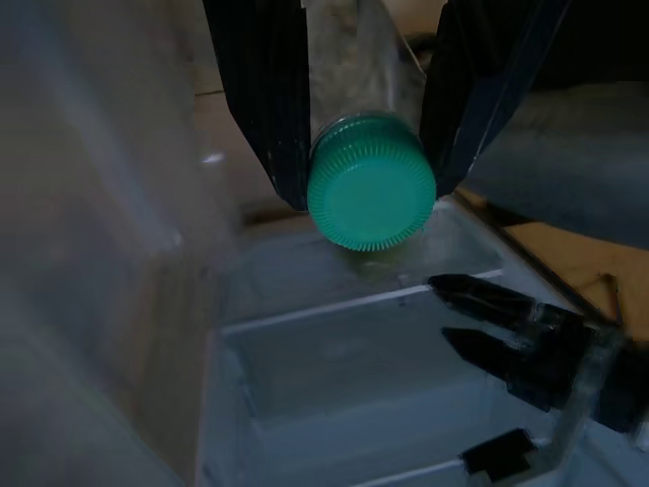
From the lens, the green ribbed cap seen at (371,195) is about 8.8cm away.
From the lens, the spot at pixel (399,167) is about 8.4cm away.
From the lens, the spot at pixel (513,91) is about 7.2cm away.
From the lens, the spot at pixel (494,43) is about 6.8cm away.
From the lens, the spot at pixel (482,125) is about 7.7cm away.
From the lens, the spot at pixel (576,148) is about 29.4cm away.
